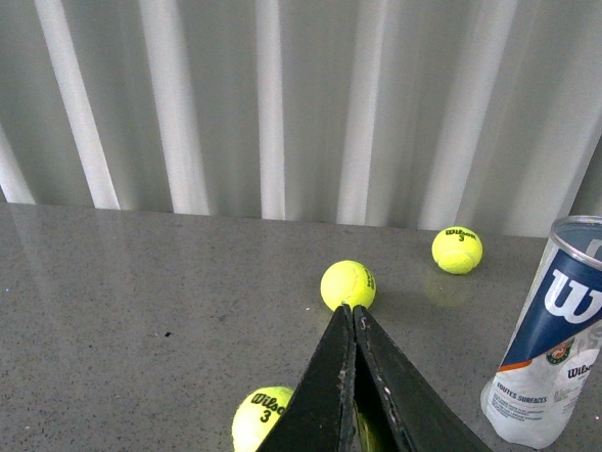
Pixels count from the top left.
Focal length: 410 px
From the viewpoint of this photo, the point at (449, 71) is 0.574m away.
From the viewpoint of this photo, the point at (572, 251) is 0.262m away.
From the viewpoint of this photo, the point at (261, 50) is 0.566m away.
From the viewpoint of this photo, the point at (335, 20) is 0.547m away.
